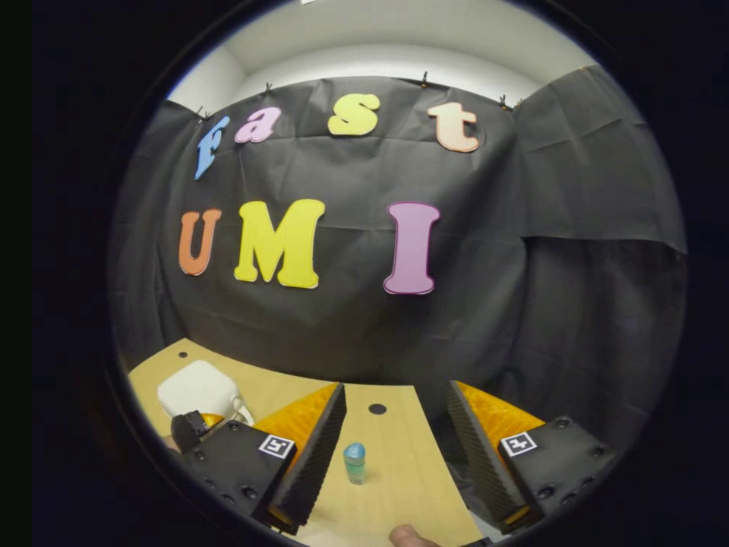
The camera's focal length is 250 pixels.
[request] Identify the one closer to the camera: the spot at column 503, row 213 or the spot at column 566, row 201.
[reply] the spot at column 566, row 201
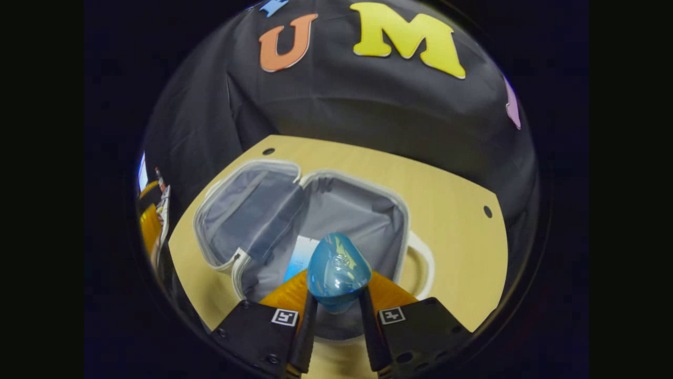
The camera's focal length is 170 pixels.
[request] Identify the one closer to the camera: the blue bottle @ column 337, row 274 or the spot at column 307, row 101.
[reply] the blue bottle @ column 337, row 274
